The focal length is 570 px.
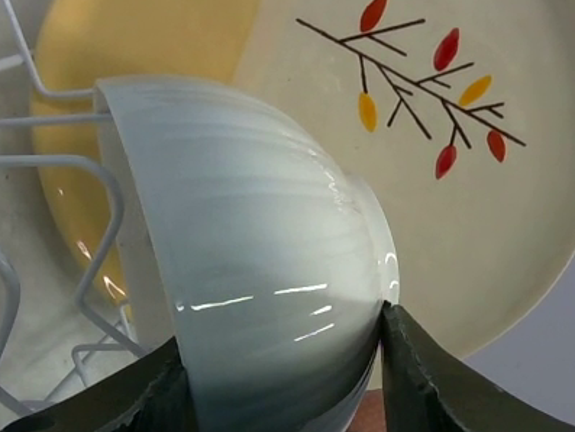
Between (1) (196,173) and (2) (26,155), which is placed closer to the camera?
(1) (196,173)

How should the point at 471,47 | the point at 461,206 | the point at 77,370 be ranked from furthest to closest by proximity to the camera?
the point at 77,370 → the point at 461,206 → the point at 471,47

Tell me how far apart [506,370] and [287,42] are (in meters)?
0.45

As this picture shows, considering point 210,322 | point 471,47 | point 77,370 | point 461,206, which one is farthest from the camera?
point 77,370

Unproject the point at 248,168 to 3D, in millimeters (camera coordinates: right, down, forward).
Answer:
(-8, -10, 119)

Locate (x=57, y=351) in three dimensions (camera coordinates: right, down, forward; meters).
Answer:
(-0.092, 0.055, 0.231)

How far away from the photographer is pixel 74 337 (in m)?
0.24

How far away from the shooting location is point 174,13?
185 millimetres

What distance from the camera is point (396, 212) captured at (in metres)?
0.21

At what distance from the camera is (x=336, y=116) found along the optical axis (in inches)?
7.74

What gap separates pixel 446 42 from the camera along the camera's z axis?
184 mm

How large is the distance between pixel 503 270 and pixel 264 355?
0.457 feet

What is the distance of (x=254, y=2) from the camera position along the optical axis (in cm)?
18.2

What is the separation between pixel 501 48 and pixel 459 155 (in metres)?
0.04

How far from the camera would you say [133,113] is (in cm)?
12.2

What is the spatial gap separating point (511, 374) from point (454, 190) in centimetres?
38.7

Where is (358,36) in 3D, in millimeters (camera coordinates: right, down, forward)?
(23, -58, 185)

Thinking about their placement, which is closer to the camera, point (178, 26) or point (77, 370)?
point (178, 26)

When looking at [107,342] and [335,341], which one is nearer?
[335,341]

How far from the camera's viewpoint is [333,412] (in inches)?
4.89

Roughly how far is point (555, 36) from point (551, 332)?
40.9 centimetres

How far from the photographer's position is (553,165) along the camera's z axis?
19.8cm
